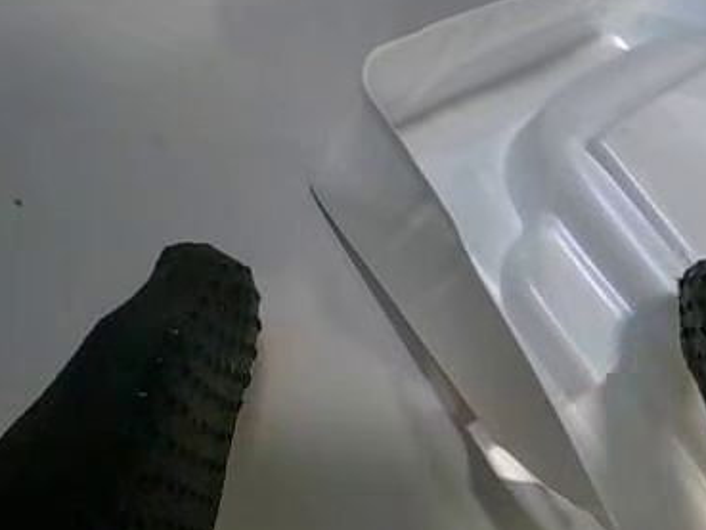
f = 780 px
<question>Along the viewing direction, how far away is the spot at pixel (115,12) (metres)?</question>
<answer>0.113 metres</answer>
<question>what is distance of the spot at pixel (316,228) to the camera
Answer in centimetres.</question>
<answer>12.0 centimetres</answer>
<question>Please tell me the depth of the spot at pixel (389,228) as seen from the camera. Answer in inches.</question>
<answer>4.5 inches</answer>
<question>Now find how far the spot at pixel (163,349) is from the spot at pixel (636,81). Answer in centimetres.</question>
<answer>9.1 centimetres</answer>
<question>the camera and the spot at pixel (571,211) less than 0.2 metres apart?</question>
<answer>yep</answer>
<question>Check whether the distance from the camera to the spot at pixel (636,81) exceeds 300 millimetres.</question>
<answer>nope</answer>
